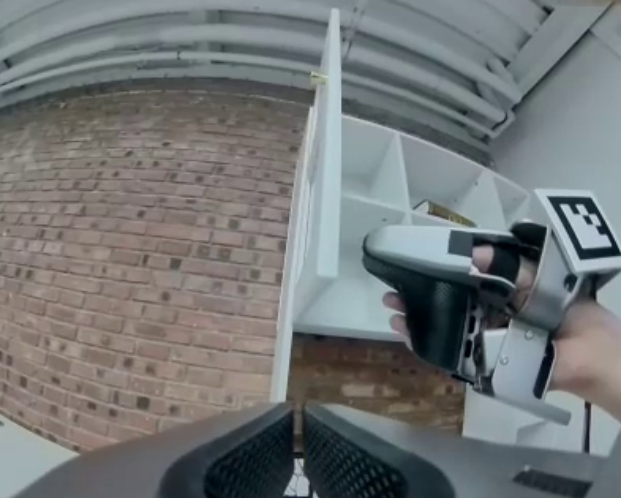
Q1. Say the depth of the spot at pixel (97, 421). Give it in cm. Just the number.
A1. 47.4

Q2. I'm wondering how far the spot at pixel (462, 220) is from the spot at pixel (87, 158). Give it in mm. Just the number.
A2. 1508

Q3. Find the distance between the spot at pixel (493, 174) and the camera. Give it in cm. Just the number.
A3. 83.0

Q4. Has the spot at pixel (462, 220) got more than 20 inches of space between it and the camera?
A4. yes

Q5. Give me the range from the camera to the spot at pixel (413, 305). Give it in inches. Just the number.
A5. 7.2

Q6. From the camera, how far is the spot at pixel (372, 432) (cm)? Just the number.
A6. 6.7

